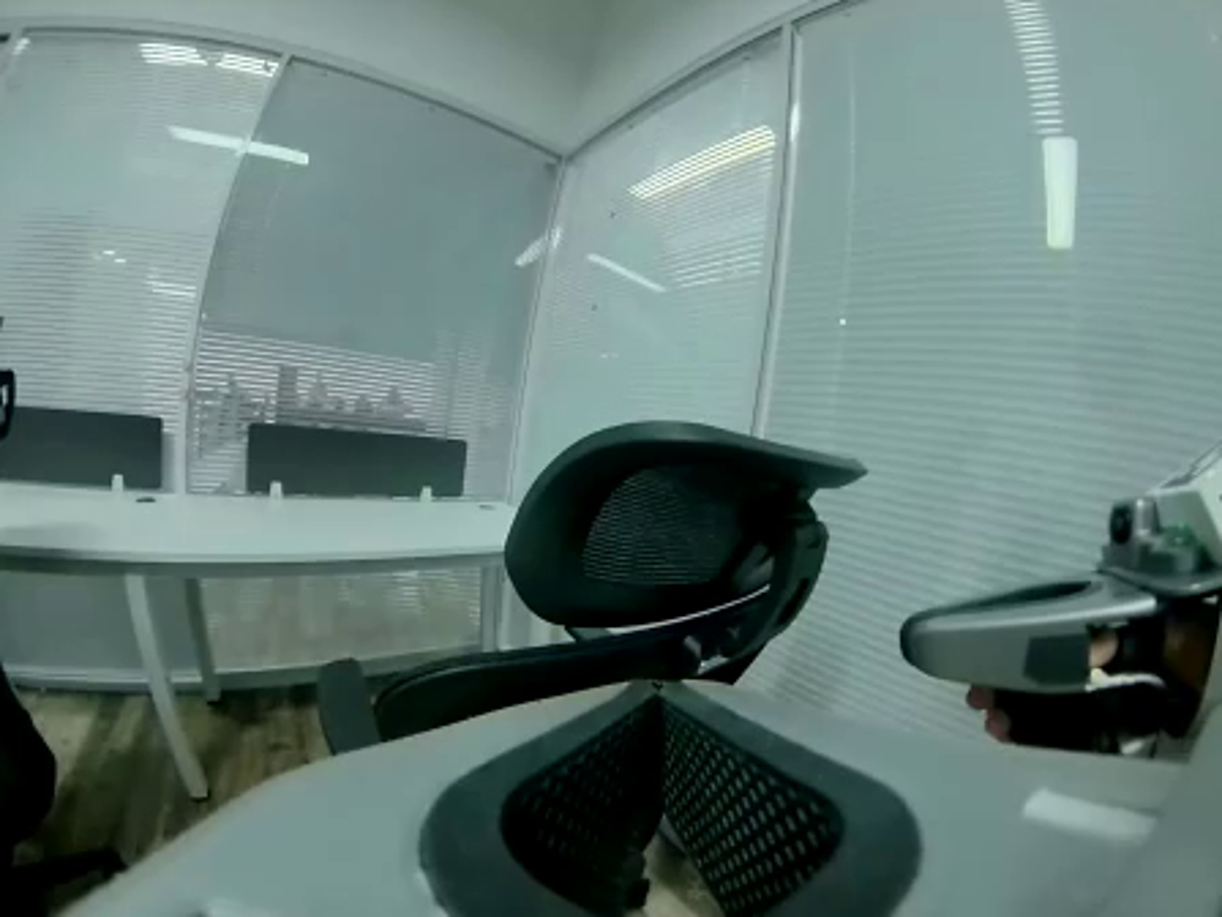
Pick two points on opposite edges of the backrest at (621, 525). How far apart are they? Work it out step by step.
True size ≈ 20.3 cm
Edges: (514, 525), (797, 525)
Size in pixels = 797 - 514 = 283 px
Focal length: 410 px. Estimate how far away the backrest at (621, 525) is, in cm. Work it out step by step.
Distance from the camera = focal length · true size / size in pixels = 410 · 20.3 / 283 = 29.4 cm
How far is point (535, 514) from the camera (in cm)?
26.0
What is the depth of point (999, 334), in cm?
57.1
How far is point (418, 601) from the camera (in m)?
1.664
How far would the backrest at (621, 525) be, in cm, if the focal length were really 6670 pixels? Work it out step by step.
Distance from the camera = focal length · true size / size in pixels = 6670 · 20.3 / 283 = 478.4 cm
